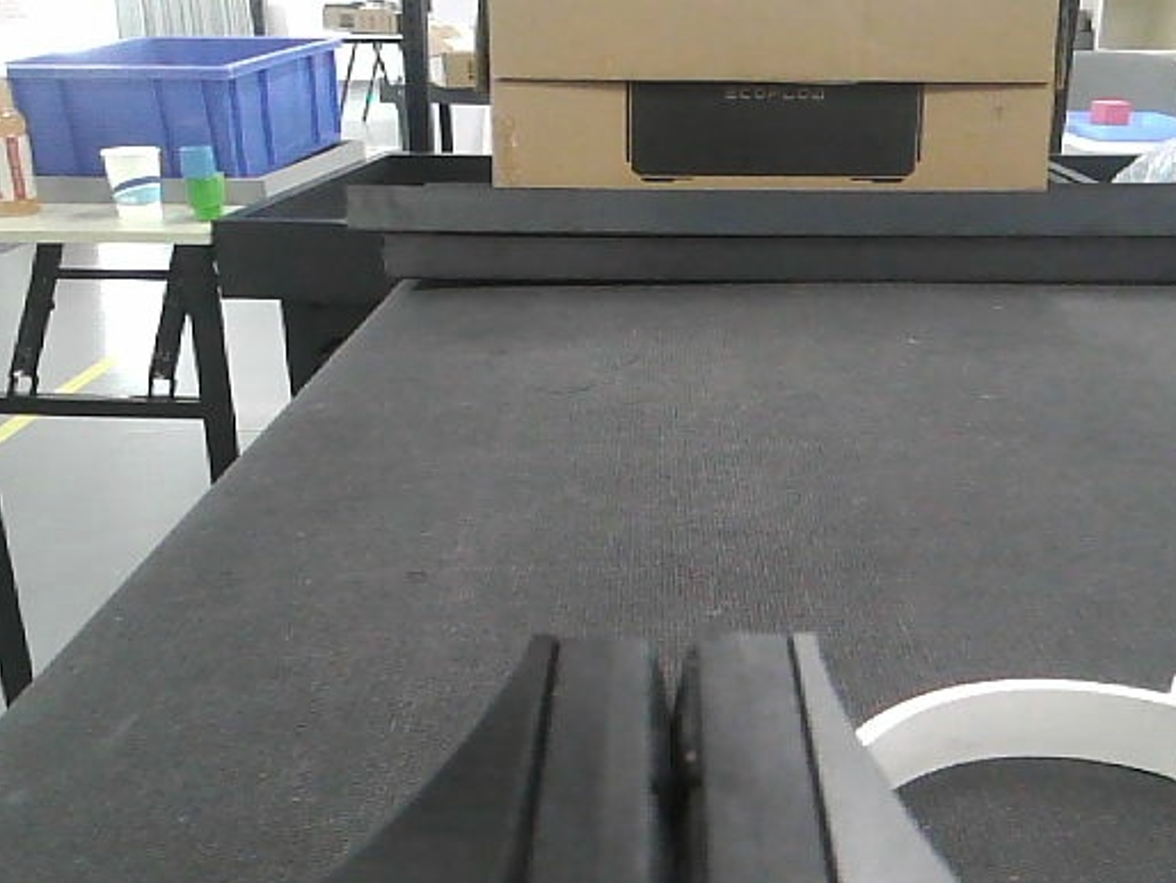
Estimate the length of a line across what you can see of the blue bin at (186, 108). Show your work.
True size ≈ 44.5 cm
Endpoints: (19, 108), (342, 108)
Size in the image = 342 - 19 = 323 px
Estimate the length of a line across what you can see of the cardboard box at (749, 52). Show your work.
True size ≈ 45.7 cm
Endpoints: (490, 51), (1053, 54)
Size in the image = sqrt((1053 - 490)^2 + (54 - 51)^2) = 563 px
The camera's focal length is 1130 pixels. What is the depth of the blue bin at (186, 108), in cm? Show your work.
Depth = focal length * true size / size in the image = 1130 * 44.5 / 323 = 155.7 cm
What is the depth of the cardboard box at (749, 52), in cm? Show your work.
Depth = focal length * true size / size in the image = 1130 * 45.7 / 563 = 91.7 cm
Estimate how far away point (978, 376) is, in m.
0.723
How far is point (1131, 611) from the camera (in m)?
0.452
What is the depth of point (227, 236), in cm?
130.9
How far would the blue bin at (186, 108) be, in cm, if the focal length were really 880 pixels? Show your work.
Depth = focal length * true size / size in the image = 880 * 44.5 / 323 = 121.2 cm
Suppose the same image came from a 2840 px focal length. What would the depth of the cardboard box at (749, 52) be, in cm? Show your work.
Depth = focal length * true size / size in the image = 2840 * 45.7 / 563 = 230.5 cm
